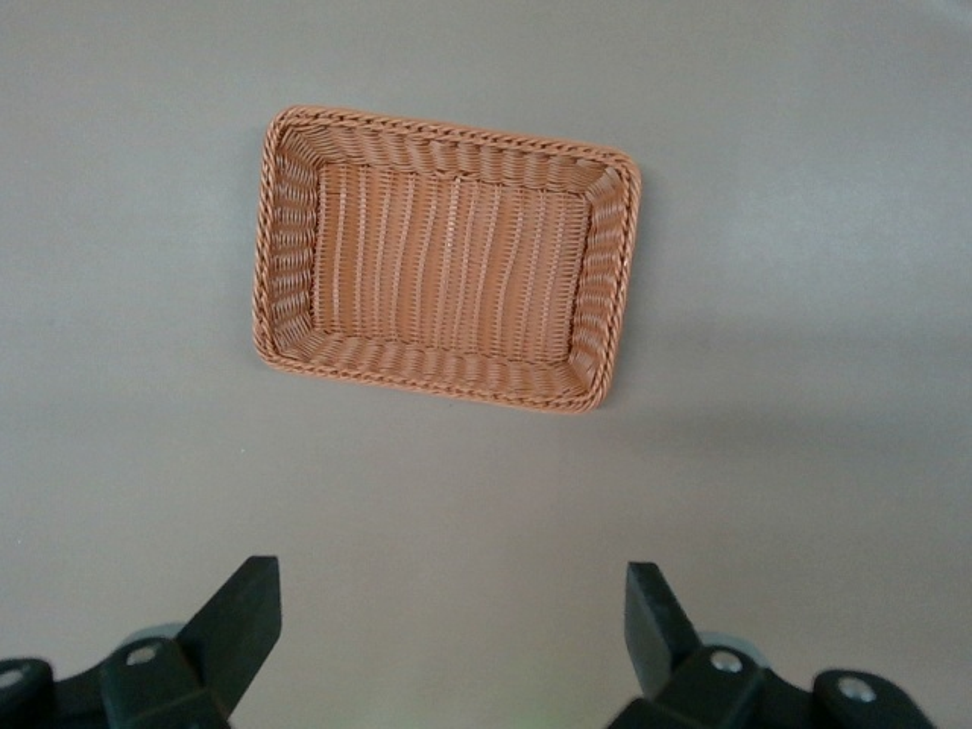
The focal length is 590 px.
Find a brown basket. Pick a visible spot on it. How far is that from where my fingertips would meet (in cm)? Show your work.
Where the fingertips would meet: at (453, 593), depth ≈ 16.4 cm
Brown basket: at (448, 257), depth ≈ 60.0 cm
Forward = object depth - fingertip depth = 60.0 - 16.4 = 43.6 cm
Right of the fingertips ≈ -3.2 cm
Down from the fingertips ≈ -17.8 cm
Straight-line distance = √(forward² + right² + down²) = √(43.6² + (-3.2)² + (-17.8)²) = 47.2 cm
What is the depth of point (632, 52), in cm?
56.6
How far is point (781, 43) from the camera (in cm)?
55.9
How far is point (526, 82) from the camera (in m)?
0.57
